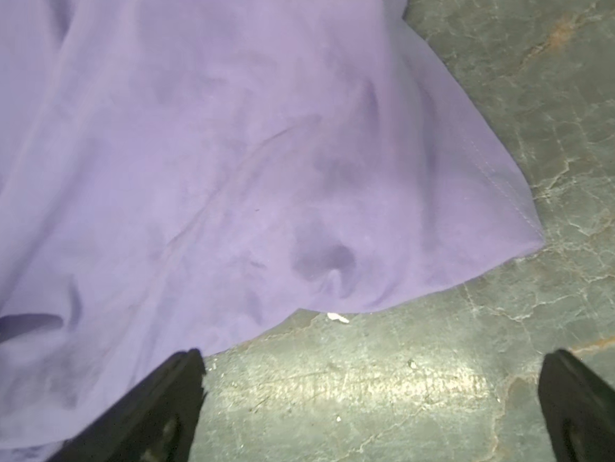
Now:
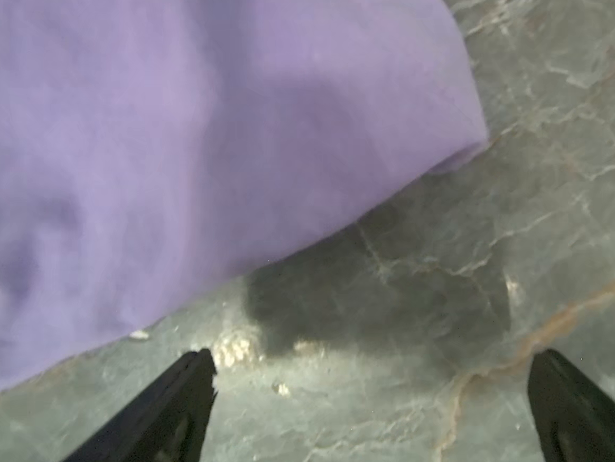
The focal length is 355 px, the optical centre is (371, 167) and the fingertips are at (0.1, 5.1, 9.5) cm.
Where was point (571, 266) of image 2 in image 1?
[576, 327]
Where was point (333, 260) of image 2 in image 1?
[449, 300]
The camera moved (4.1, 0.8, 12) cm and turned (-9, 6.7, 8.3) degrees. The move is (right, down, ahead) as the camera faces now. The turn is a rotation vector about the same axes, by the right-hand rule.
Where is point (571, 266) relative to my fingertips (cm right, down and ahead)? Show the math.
Match in image 1: (576, 327)
Lens distortion: small
Corrected for the turn = (576, 327) rotated by (9, -6.7, -8.3) degrees = (530, 232)
Shift in x = 530 − 571 = -41 px
Pixels from centre = 530 − 371 = 159 px
Depth = (focal length × move right − pixels from centre × move ahead) / shift = (355 × 4.1 − 159 × 12) / (-41) = (1455.5 − 1908) / (-41) = -452.5 / (-41) = 11.0 cm
Right of the camera ≈ 6.2 cm
Down from the camera ≈ 2.9 cm
From the fingertips = (right, down, depth) − fingertips = (6.2, 2.9, 11.0) − (0.1, 5.1, 9.5) = (6.1, -2.2, 1.5) cm
Would the fingertips close on that exact spot? no
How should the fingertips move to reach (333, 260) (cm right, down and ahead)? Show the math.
Match in image 1: (449, 300)
Lens distortion: small
Corrected for the turn = (449, 300) rotated by (9, -6.7, -8.3) degrees = (417, 229)
Shift in x = 417 − 333 = 84 px
Pixels from centre = 417 − 371 = 46 px
Depth = (focal length × move right − pixels from centre × move ahead) / shift = (355 × 4.1 − 46 × 12) / 84 = (1455.5 − 552) / 84 = 903.5 / 84 = 10.8 cm
Right of the camera ≈ -1.2 cm
Down from the camera ≈ 2.6 cm
From the fingertips = (right, down, depth) − fingertips = (-1.2, 2.6, 10.8) − (0.1, 5.1, 9.5) = (-1.3, -2.5, 1.3) cm
Would the fingertips close on that exact spot? no
